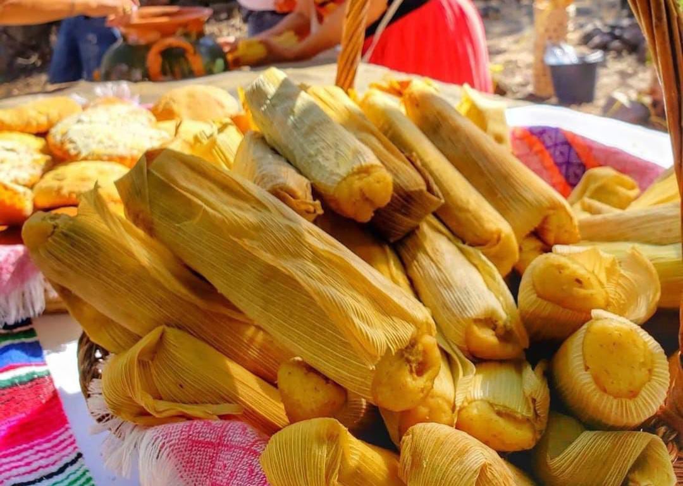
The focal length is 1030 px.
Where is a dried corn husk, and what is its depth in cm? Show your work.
Position in the image: (287, 273)
Opposite edges: (136, 167), (432, 382)
Size in pixels = sqrt((432 - 136)^2 + (382 - 167)^2) = 366 px
Actual size ≈ 16.0 cm
Distance from the camera = focal length * actual size / size in pixels = 1030 * 16.0 / 366 = 45.0 cm
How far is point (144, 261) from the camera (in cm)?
46.8
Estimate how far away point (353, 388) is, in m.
0.439
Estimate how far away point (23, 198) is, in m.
0.583
